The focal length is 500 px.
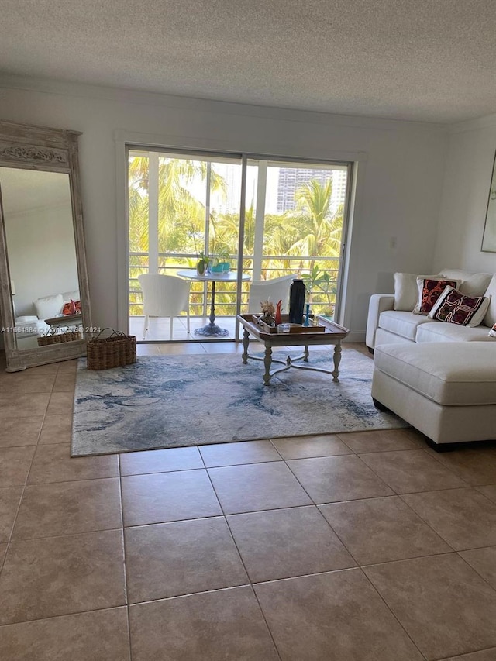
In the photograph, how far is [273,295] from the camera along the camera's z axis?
5.25 meters

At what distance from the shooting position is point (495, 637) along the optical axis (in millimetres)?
1658

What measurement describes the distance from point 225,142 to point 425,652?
4509mm

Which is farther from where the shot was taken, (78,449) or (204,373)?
(204,373)

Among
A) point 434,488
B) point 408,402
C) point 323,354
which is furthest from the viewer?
point 323,354

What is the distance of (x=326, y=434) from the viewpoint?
317cm

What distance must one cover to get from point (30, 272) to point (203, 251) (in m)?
1.98

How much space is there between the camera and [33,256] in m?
4.29

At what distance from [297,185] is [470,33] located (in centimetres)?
265

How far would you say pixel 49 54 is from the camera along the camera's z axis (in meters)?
3.66

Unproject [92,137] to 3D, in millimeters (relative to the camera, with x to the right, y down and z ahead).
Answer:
(-1437, -1785, 4637)

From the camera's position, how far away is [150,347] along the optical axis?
16.9 feet

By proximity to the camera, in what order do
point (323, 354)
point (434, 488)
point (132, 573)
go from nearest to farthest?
point (132, 573) → point (434, 488) → point (323, 354)

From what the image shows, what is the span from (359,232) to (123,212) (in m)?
2.52

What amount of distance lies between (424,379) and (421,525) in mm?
979

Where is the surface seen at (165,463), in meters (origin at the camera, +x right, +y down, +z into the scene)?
(-0.45, 0.72, 2.72)

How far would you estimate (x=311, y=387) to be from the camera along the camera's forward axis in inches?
157

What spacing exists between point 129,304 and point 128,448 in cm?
244

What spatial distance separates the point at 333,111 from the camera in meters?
5.02

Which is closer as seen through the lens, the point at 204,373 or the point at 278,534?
the point at 278,534

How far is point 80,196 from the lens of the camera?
461 cm

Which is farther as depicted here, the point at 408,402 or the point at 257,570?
the point at 408,402

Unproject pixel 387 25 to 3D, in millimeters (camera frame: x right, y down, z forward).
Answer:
(781, -1704, 2799)
